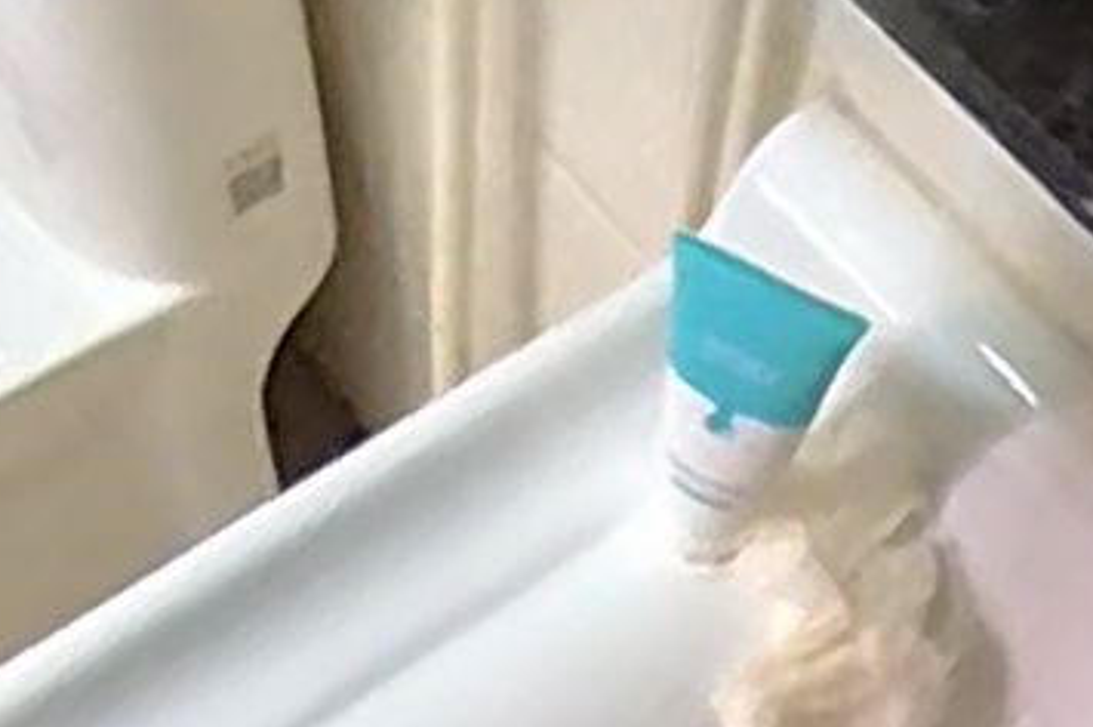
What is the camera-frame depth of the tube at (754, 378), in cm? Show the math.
Edge pixels: (693, 231), (693, 564)
True size across the view ~ 10.4 cm
Apparent size = 564 - 231 = 333 px
Focal length ~ 2090 px
Depth = focal length * true size / apparent size = 2090 * 10.4 / 333 = 65.3 cm
